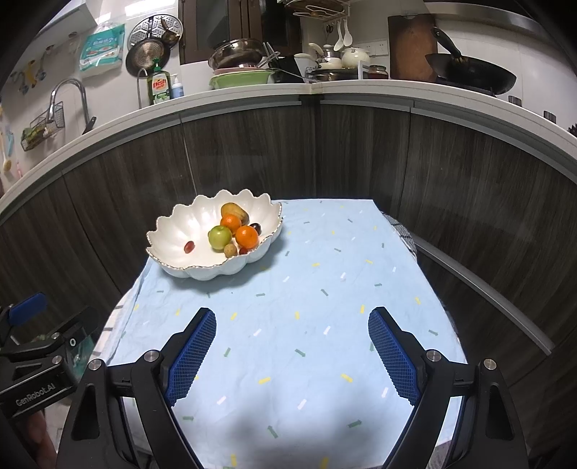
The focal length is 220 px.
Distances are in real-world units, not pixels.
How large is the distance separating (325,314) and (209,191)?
52.6 cm

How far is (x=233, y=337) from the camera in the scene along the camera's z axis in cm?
28.6

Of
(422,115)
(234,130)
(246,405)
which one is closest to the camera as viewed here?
(246,405)

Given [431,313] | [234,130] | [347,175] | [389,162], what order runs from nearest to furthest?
[431,313]
[389,162]
[234,130]
[347,175]

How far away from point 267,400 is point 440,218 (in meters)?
0.502

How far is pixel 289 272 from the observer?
1.265ft

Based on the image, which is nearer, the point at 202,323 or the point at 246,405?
the point at 202,323

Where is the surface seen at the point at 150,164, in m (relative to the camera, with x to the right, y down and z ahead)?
(-0.393, -0.235, 0.498)

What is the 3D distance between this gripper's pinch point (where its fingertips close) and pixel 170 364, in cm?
7.9

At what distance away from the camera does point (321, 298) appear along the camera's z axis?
334 mm

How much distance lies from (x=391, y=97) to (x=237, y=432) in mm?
682

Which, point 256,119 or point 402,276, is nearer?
point 402,276

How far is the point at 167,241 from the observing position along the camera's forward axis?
43.2 centimetres

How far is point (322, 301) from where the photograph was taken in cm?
33.0

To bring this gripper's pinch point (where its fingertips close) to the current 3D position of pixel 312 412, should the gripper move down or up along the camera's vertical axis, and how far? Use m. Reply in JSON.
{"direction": "down", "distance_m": 0.144}

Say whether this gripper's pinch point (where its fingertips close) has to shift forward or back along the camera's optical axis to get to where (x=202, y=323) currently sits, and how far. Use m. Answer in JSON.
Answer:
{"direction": "back", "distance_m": 0.034}

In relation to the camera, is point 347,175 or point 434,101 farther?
point 347,175

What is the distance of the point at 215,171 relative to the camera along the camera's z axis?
0.619m

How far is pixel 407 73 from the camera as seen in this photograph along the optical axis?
2.242 ft

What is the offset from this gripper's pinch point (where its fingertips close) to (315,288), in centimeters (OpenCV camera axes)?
(3.7, 2.7, 22.4)

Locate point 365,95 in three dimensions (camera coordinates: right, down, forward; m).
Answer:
(0.197, -0.408, 0.466)

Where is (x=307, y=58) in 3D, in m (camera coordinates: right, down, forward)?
(0.089, -1.030, 0.876)

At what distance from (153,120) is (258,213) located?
40.0 centimetres

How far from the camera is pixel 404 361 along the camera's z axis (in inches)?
2.75

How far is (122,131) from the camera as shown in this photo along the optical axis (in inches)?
15.83

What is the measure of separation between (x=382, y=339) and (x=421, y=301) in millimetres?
266

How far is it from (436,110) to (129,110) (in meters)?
1.132
